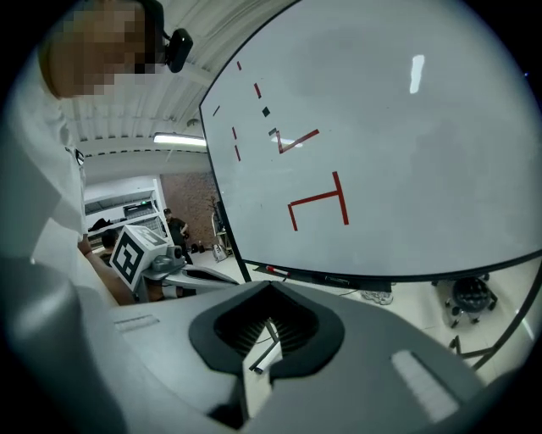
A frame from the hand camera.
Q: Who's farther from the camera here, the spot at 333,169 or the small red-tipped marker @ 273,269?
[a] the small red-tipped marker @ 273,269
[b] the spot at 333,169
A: [a] the small red-tipped marker @ 273,269
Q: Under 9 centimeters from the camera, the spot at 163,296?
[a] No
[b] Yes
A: [a] No
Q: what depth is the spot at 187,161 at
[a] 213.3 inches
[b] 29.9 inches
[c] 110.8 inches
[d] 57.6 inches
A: [c] 110.8 inches
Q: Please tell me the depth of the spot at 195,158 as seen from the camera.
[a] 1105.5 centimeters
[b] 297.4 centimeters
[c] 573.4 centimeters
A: [b] 297.4 centimeters
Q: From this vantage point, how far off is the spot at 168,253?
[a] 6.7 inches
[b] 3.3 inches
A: [a] 6.7 inches
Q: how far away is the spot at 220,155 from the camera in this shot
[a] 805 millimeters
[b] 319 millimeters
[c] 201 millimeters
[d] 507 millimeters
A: [d] 507 millimeters
